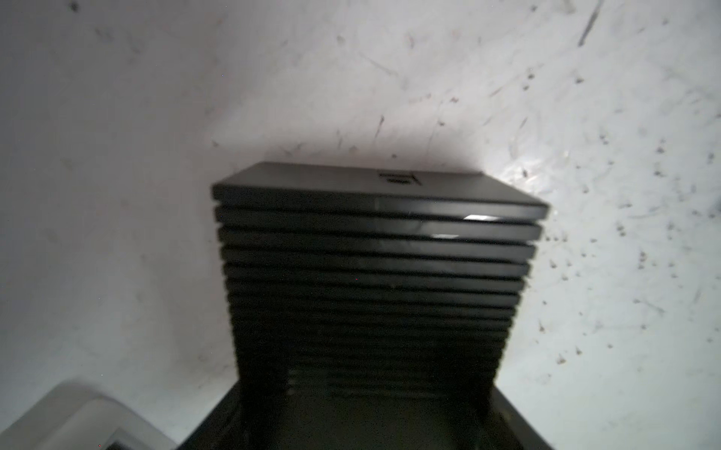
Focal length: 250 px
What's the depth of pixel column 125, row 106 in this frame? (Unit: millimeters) 68 mm
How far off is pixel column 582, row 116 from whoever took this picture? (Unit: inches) 2.7 in
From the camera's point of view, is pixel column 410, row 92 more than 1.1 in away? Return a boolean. true
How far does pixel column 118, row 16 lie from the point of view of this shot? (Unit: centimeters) 6.2 cm
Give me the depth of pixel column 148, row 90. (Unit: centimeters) 6.7 cm
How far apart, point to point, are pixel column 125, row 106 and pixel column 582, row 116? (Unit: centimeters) 12.5 cm
